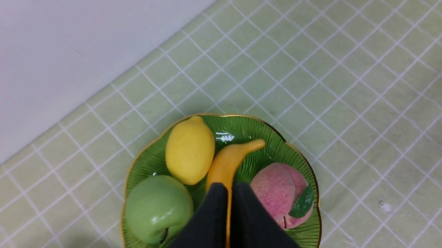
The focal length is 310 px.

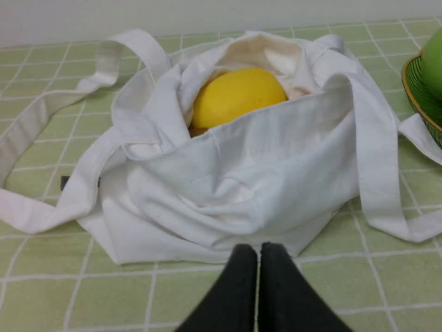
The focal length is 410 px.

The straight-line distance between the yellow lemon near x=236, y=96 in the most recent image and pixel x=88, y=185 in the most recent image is 12.9 cm.
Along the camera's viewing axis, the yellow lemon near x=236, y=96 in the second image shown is 32.6 cm out.
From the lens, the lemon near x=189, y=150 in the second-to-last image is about 36.8 cm away.
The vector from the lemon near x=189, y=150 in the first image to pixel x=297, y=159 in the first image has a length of 14.3 cm.
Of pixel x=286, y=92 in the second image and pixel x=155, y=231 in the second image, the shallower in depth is pixel x=155, y=231 in the second image.
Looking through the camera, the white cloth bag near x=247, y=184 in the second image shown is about 23.8 cm away.
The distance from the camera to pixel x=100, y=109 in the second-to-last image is 45.7 cm.
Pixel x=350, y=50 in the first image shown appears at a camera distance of 50.7 cm.
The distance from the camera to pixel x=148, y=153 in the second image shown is 26.1 cm.
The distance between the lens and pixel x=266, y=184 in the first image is 35.9 cm.
